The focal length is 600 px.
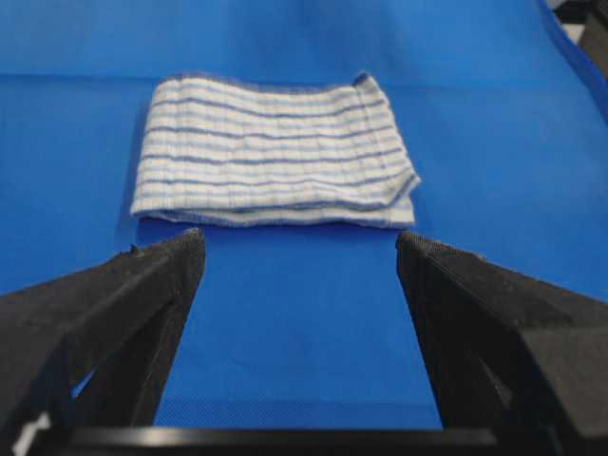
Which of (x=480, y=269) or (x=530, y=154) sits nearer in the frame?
(x=480, y=269)

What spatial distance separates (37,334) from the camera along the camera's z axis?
0.303 ft

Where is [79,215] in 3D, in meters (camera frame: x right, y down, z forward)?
(-0.138, -0.006, 0.389)

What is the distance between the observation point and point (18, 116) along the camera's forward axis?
0.453 m

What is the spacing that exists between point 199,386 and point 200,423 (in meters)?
0.020

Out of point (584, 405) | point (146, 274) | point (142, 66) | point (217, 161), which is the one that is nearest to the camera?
point (584, 405)

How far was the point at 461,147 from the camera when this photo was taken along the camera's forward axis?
1.535 ft

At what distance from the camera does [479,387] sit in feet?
0.416

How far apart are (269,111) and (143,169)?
0.376ft

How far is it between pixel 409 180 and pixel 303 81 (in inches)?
6.38

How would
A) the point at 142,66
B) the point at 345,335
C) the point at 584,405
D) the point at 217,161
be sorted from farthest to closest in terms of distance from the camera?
the point at 142,66, the point at 217,161, the point at 345,335, the point at 584,405

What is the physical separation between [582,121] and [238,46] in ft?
1.001

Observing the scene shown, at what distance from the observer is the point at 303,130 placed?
45.8 centimetres

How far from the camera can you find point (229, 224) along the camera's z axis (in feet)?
1.286

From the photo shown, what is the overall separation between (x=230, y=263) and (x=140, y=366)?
0.241 meters

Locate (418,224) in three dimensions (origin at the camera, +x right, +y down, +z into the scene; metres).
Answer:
(0.084, 0.000, 0.407)

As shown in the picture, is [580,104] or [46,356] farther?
[580,104]

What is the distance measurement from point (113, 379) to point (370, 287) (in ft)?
0.829

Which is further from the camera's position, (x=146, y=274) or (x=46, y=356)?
(x=146, y=274)

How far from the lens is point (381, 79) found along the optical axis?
527mm

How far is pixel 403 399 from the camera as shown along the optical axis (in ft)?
1.042

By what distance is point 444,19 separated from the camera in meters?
0.613

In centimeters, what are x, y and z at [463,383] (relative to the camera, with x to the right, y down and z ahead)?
(3.6, 3.4, 12.7)
